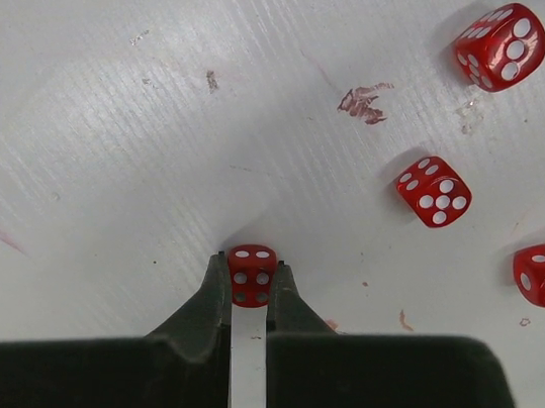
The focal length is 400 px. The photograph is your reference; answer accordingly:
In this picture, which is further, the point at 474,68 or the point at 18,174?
the point at 18,174

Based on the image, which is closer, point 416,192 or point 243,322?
point 416,192

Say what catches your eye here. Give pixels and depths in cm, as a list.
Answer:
- red die (254, 275): 14.4 cm
- white table (106, 127): 13.3 cm

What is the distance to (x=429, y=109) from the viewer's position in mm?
130

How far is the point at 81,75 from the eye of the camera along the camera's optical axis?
12.7cm

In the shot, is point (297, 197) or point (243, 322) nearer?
point (297, 197)

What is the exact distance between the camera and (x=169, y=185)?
0.141 metres

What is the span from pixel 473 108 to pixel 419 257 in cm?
5.7

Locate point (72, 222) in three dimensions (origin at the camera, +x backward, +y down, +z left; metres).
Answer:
(-0.146, 0.007, 0.074)

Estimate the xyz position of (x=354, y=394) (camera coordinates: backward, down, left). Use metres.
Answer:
(-0.032, 0.016, -0.007)

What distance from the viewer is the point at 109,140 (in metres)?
0.135

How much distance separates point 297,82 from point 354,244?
62mm

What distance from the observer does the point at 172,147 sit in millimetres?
136

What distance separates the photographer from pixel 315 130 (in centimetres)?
13.3

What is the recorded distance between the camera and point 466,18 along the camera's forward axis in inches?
4.72

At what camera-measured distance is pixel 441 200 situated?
124 millimetres

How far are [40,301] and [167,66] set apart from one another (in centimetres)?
10.8

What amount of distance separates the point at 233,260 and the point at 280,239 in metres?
0.019
